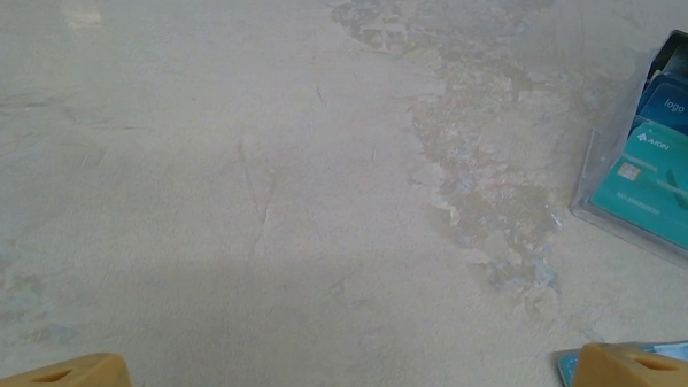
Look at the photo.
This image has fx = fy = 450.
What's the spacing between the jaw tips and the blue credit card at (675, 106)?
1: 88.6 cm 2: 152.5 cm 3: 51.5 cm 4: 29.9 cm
4

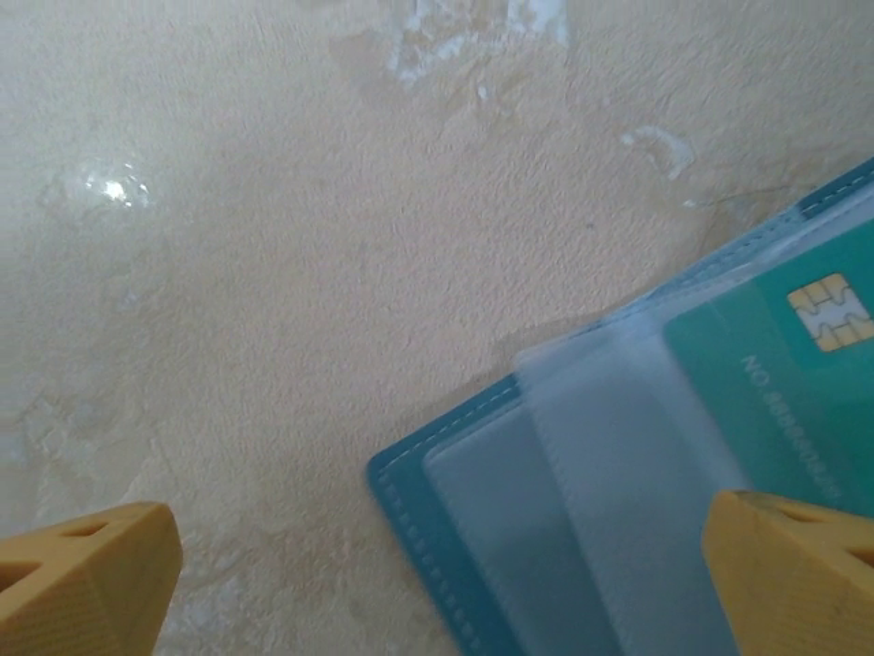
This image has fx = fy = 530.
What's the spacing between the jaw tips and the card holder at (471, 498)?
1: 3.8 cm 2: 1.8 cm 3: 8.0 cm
2

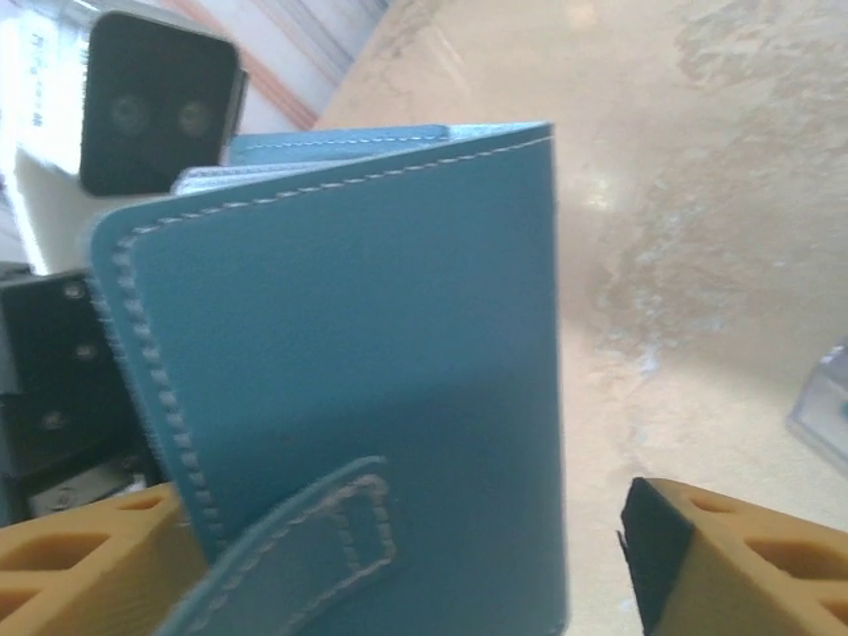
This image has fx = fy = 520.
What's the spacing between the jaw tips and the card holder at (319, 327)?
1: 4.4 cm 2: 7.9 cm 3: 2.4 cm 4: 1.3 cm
1

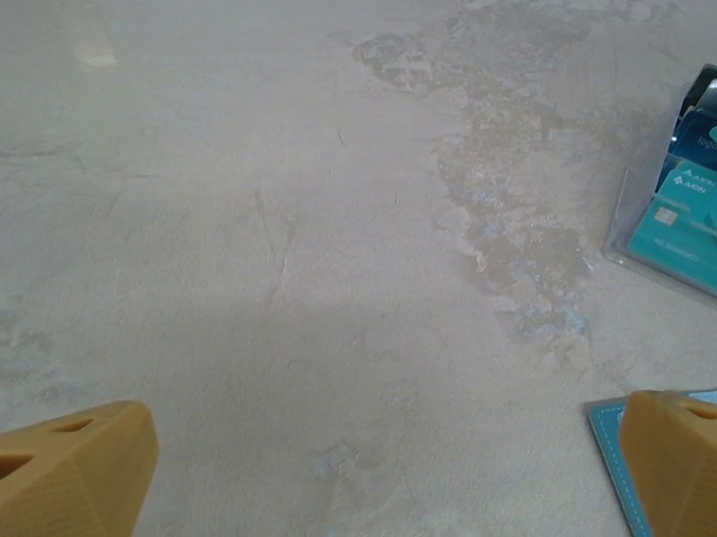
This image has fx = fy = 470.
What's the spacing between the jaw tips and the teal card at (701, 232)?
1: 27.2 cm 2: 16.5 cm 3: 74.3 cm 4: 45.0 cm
1

